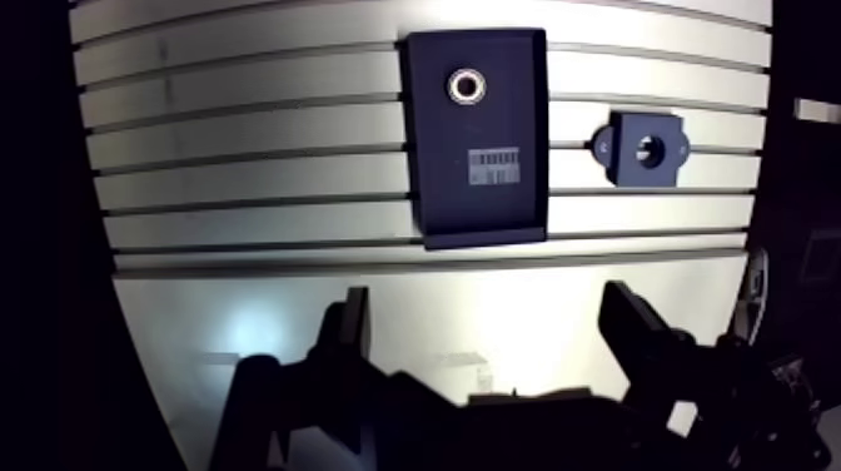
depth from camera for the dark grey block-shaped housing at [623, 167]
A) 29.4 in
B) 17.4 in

B

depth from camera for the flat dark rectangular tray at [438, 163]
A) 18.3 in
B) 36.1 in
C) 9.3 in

A

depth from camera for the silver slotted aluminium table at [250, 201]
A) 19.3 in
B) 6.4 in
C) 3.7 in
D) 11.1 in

A

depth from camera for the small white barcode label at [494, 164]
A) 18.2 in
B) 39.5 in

A

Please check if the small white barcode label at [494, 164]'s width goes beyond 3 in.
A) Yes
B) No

B

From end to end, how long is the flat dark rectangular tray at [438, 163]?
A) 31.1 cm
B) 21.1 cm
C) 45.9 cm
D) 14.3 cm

B

